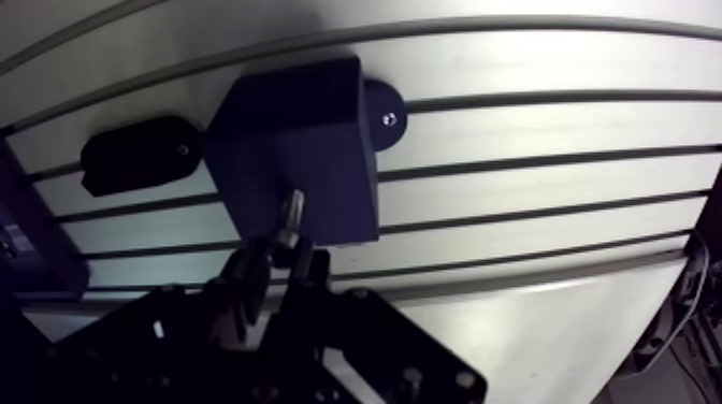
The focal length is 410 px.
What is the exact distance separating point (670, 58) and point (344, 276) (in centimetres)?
31.1

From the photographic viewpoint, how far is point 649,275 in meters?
0.335

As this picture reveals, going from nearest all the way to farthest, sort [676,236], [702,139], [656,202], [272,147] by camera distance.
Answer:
1. [272,147]
2. [702,139]
3. [656,202]
4. [676,236]

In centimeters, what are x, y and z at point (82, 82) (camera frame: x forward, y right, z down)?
(22.3, -18.6, -8.9)

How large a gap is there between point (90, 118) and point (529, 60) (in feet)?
0.962

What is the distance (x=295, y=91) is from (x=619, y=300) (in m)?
0.378

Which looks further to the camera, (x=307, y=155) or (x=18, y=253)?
(x=18, y=253)

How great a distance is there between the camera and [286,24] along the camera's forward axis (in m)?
0.207

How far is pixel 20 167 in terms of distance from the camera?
0.878ft

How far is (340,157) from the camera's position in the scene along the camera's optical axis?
0.181m

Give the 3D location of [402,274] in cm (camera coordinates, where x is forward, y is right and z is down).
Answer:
(34.7, 3.9, 5.2)

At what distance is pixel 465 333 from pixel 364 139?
278mm

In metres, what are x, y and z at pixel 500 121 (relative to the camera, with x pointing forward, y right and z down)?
(0.247, 0.091, -0.058)

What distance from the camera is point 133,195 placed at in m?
0.290

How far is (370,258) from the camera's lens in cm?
33.1

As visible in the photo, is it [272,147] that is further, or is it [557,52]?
[557,52]

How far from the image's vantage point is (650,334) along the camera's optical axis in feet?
1.335

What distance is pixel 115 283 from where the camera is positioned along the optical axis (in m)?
0.366

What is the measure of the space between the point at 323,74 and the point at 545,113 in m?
0.143

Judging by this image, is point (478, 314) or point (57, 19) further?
point (478, 314)

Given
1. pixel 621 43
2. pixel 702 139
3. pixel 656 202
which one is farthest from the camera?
pixel 656 202

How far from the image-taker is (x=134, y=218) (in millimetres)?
306

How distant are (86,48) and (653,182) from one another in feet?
1.412
